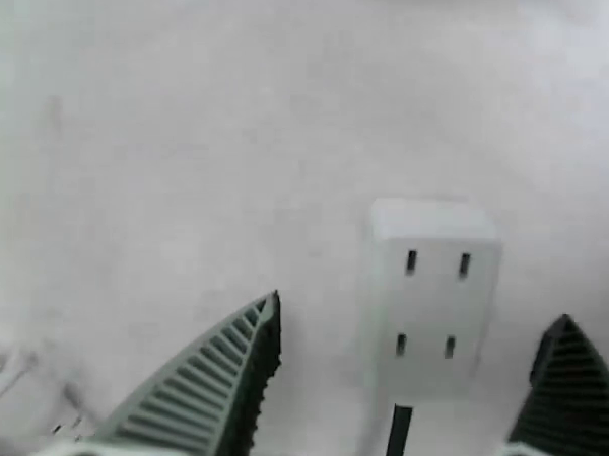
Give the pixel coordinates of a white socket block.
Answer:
[433, 297]

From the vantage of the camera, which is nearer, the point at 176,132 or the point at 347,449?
the point at 176,132

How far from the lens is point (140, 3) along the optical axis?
0.10 meters

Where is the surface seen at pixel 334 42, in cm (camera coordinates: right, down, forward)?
(0.7, -4.1, 10.1)

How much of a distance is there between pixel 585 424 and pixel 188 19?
0.363ft

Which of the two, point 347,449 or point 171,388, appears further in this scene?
point 347,449

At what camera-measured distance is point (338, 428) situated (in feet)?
0.49

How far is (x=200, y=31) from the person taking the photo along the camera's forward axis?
100 millimetres

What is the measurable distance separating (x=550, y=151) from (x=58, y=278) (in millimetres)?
130

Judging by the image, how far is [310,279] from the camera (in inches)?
4.96

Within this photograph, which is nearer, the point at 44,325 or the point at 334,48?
the point at 334,48

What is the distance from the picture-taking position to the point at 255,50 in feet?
0.33

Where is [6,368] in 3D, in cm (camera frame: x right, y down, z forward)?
(-8.5, 4.0, 13.1)

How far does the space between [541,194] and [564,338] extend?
0.115 ft

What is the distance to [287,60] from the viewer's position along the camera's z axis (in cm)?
10.2

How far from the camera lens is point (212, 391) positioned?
94 mm

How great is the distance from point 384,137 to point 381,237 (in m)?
0.02

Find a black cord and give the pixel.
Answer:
(397,439)

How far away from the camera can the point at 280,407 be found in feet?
0.48
